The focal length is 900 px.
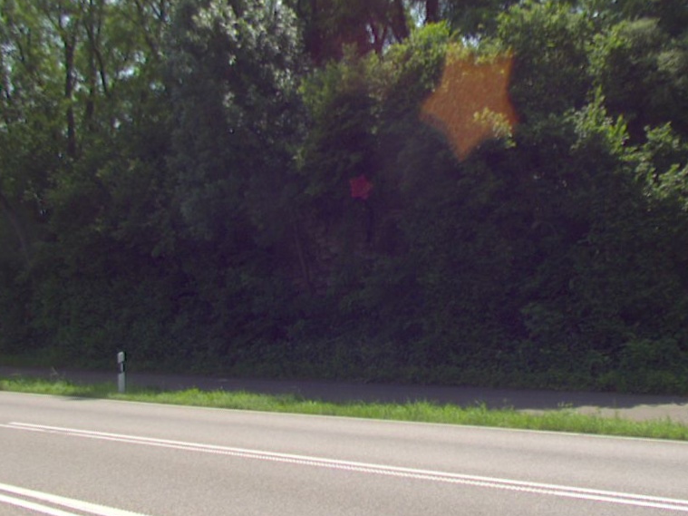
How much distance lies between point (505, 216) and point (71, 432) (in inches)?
491

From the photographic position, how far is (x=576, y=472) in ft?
29.4

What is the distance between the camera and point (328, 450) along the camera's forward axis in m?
11.2

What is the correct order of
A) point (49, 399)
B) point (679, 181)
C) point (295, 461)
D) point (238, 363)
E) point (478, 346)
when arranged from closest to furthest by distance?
1. point (295, 461)
2. point (679, 181)
3. point (49, 399)
4. point (478, 346)
5. point (238, 363)

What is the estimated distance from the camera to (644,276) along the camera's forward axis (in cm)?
2075

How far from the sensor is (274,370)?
26.8m

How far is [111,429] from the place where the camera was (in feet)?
46.1

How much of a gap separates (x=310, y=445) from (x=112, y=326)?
24139 millimetres

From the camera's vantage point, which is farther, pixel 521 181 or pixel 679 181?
pixel 521 181

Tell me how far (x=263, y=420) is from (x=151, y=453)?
441 centimetres

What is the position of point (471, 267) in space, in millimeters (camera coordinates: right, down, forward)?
(3233, 254, 22939)

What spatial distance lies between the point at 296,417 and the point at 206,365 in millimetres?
14449

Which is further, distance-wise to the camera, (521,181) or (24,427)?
(521,181)

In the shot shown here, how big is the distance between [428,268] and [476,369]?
3.04 meters

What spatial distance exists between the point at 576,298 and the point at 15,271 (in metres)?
26.6

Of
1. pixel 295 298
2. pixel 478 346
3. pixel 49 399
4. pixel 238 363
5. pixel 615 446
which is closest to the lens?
pixel 615 446

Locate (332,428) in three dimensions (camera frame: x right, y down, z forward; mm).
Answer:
(-181, 2538, 13702)

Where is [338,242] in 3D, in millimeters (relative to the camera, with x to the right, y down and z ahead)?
(-143, -424, 26142)

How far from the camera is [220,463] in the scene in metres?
10.1

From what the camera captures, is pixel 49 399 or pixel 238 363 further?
pixel 238 363

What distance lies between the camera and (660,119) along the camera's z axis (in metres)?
23.4

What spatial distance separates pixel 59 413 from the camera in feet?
57.2

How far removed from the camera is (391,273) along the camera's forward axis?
28.7m
